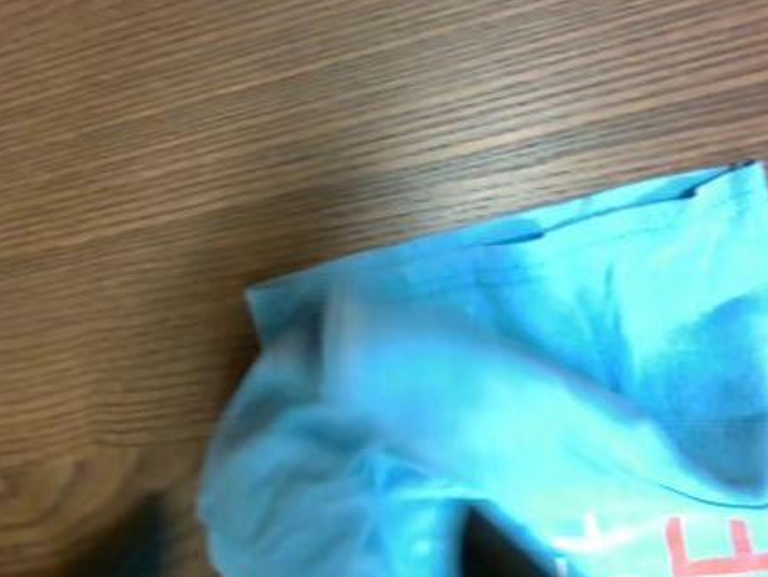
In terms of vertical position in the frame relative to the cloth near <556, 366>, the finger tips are further down.
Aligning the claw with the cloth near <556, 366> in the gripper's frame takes 8.9 cm right and 4.0 cm down.
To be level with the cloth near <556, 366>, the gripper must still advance 11.3 cm.
